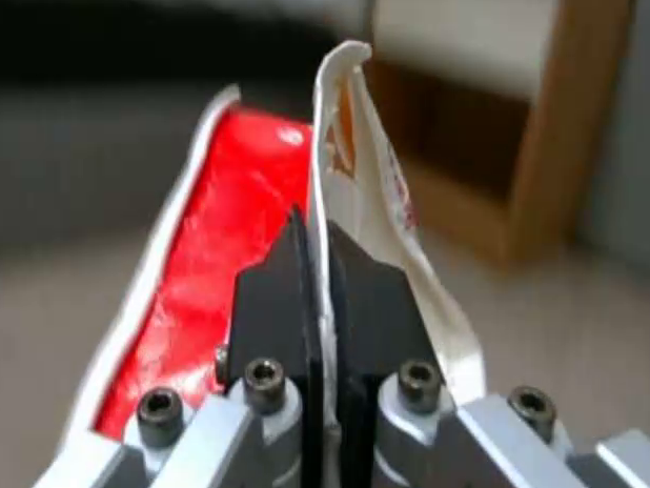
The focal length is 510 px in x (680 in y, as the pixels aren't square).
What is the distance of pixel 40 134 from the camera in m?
0.701

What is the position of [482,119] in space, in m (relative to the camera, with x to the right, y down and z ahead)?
(0.359, -0.215, 1.239)

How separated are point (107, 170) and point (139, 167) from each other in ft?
0.183

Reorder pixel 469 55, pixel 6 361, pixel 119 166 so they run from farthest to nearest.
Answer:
pixel 469 55
pixel 119 166
pixel 6 361

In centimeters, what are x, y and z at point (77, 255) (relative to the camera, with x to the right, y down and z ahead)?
(-38.5, 1.3, 76.3)

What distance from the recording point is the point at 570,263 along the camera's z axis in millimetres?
1103

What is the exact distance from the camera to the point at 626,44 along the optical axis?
1.075 metres

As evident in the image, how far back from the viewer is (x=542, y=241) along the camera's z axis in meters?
1.080

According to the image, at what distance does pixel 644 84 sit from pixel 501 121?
265mm

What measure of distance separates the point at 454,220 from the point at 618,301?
1.009 ft

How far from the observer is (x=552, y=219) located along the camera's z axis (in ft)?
3.573

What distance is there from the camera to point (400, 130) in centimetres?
126.1

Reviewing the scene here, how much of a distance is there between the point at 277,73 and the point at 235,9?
0.467 feet

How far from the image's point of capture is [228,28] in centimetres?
91.2

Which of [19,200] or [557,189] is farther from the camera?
[557,189]

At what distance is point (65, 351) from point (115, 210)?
0.279 m

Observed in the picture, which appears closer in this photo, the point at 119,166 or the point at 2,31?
the point at 2,31

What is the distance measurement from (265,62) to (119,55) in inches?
11.59

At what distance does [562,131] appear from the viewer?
0.997m

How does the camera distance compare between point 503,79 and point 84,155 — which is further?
point 503,79

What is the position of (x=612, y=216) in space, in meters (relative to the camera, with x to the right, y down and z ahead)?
(0.593, -0.042, 1.130)

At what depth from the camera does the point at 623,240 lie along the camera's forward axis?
44.24 inches

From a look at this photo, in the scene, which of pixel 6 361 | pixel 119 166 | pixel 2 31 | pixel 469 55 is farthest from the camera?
pixel 469 55
